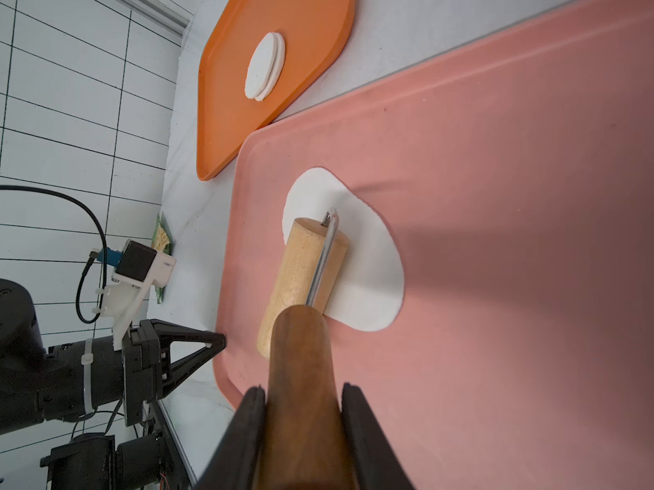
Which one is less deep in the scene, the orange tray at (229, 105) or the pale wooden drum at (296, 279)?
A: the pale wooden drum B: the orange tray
A
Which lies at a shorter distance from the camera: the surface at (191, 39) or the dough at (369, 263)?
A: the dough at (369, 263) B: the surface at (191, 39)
A
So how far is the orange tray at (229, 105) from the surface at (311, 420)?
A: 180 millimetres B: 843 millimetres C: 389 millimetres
C
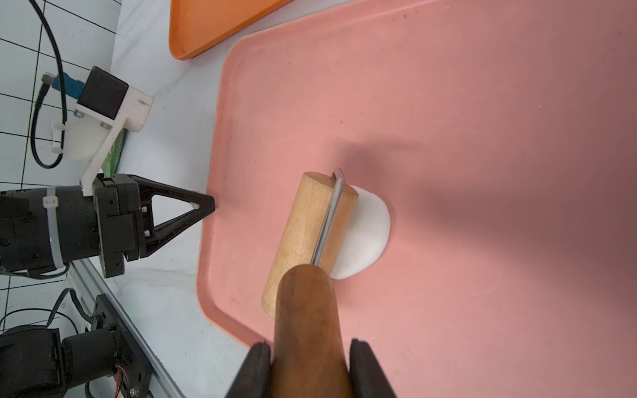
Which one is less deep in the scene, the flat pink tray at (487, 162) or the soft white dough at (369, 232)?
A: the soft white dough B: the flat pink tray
B
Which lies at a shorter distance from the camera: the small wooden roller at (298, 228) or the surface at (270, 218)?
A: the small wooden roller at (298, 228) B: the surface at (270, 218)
A
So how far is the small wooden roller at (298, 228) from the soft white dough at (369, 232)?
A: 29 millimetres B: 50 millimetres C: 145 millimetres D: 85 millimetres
B
